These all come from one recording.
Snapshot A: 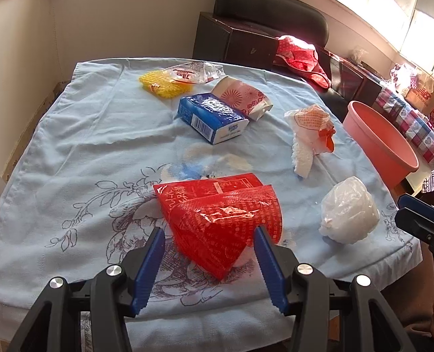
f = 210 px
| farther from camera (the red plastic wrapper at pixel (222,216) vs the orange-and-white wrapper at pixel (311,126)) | the orange-and-white wrapper |
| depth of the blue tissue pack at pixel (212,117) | 23.0 cm |
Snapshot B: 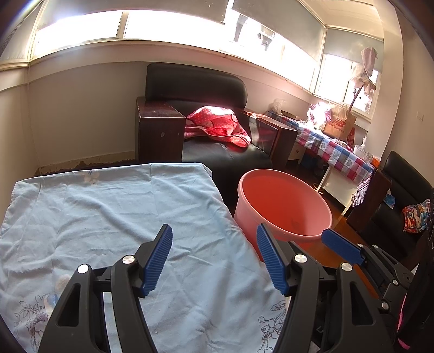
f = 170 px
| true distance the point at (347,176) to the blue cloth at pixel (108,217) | 158.0 cm |
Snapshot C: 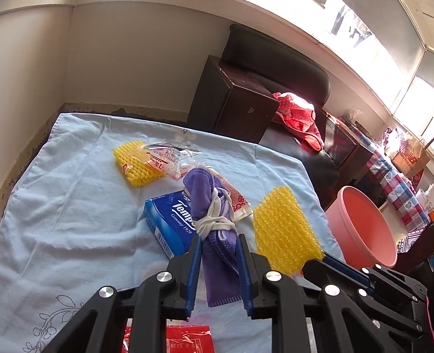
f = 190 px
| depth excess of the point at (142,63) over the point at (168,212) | 80.7 cm |
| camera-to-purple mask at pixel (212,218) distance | 12.9 cm |
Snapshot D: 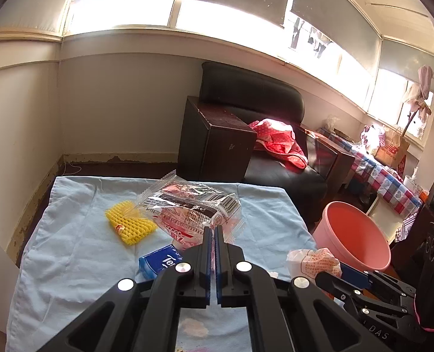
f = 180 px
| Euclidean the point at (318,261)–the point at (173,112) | 125.0 cm |
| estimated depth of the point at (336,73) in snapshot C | 120.1 cm |
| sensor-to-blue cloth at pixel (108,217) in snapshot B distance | 24.3 cm |
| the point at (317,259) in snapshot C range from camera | 11.7 cm |
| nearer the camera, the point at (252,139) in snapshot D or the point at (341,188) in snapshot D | the point at (252,139) in snapshot D |
